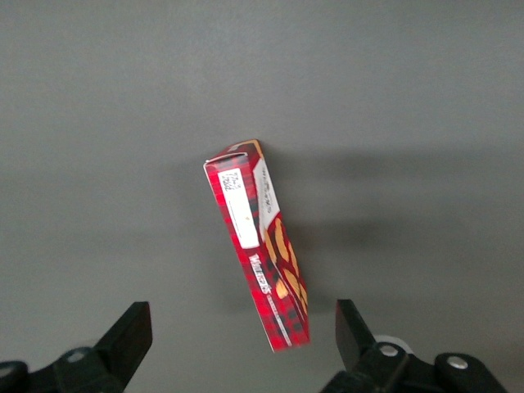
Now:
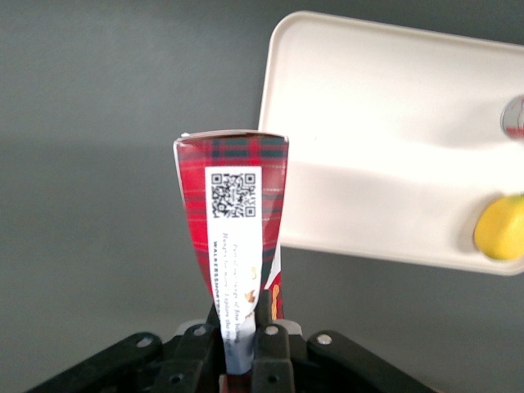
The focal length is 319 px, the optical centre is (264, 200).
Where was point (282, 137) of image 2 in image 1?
moved
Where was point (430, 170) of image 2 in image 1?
out of view
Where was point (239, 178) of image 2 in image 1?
moved
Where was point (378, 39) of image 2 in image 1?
out of view
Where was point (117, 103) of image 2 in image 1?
[408, 57]
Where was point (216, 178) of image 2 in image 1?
moved
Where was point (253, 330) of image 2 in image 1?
moved
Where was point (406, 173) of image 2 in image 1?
out of view
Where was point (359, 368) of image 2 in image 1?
on the gripper
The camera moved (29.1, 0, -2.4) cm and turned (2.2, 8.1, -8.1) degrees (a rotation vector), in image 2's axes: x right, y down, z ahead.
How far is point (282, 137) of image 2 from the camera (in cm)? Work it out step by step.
Match in image 1: it moved, so can't triangulate
Depth by eye ≈ 11.0 cm
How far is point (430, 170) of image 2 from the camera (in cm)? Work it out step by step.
Match in image 1: out of view, so can't triangulate
Depth by eye ≈ 38.9 cm
